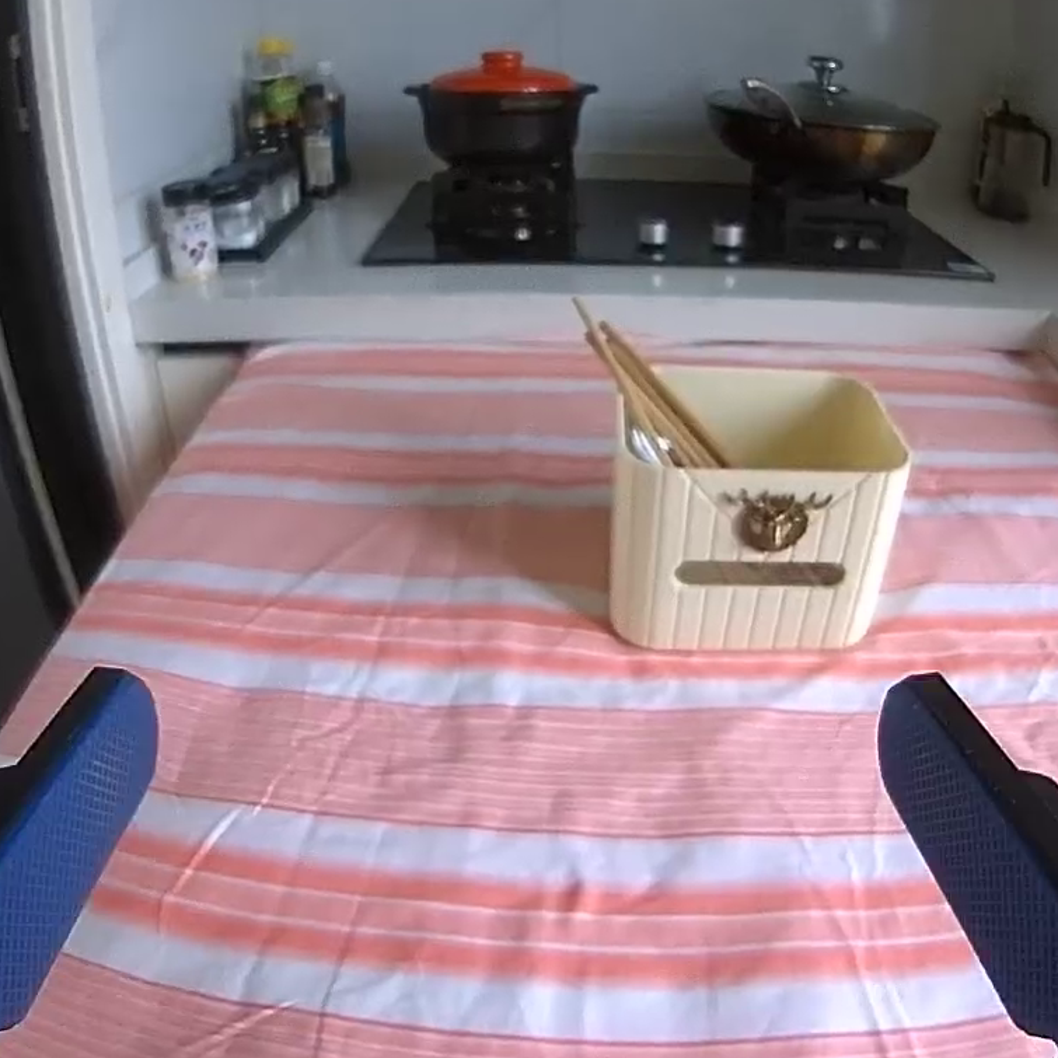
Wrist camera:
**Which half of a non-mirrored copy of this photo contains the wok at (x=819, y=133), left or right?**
right

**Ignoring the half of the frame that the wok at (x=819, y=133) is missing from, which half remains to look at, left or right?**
right

